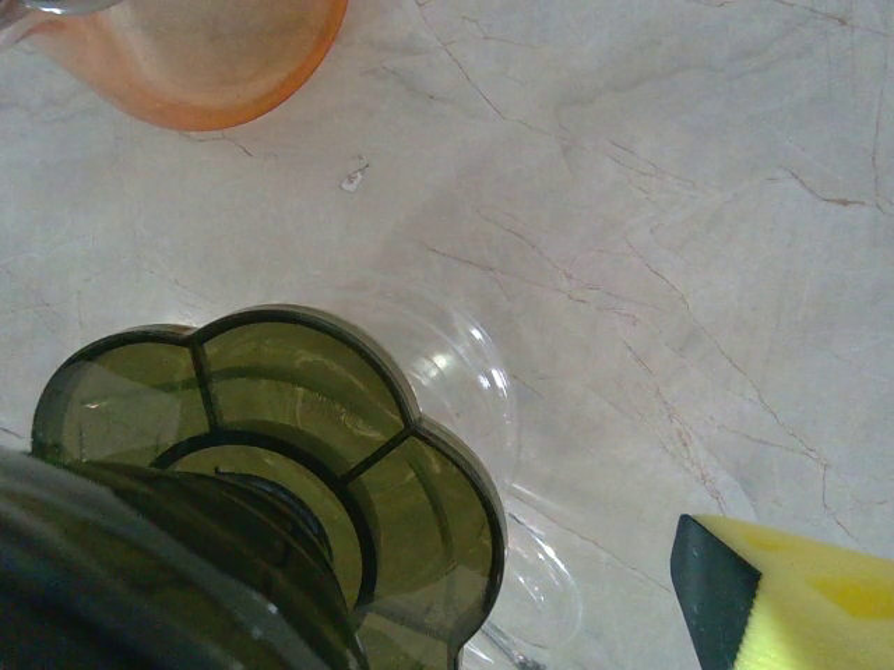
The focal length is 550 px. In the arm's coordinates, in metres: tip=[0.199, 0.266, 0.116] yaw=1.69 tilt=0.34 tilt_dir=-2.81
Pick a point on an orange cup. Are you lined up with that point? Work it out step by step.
Orange cup: at (197, 57)
Going straight down, the gripper lands at: (451, 529)
Offset right in the image: about -0.091 m
Offset up in the image: about 0.120 m
Image right, in the arm's axes = (cos(yaw), sin(yaw)) = (cos(1.69), sin(1.69)) = (-0.119, 0.993)
Image up, in the arm's axes = (-sin(yaw), cos(yaw)) = (-0.993, -0.119)
Move = offset right * image right + offset up * image up = -0.091 * (-0.119, 0.993) + 0.120 * (-0.993, -0.119) = (-0.108, -0.105) m
Target = tip + move = (0.199, 0.266) + (-0.108, -0.105) = (0.091, 0.161) m
Length of the move = sqrt((-0.108)^2 + (-0.105)^2) = 0.151 m
Lined up (within 0.02 m)? 0.151 >= 0.02, so no
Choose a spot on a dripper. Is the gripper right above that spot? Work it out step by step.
Dripper: at (281, 462)
Going straight down, the gripper lands at: (451, 529)
Offset right in the image: about -0.031 m
Offset up in the image: about 0.013 m
Image right, in the arm's axes = (cos(yaw), sin(yaw)) = (cos(1.69), sin(1.69)) = (-0.119, 0.993)
Image up, in the arm's axes = (-sin(yaw), cos(yaw)) = (-0.993, -0.119)
Move = offset right * image right + offset up * image up = -0.031 * (-0.119, 0.993) + 0.013 * (-0.993, -0.119) = (-0.009, -0.032) m
Target = tip + move = (0.199, 0.266) + (-0.009, -0.032) = (0.190, 0.234) m
Length of the move = sqrt((-0.009)^2 + (-0.032)^2) = 0.033 m
Lined up (within 0.02 m)? 0.033 >= 0.02, so no
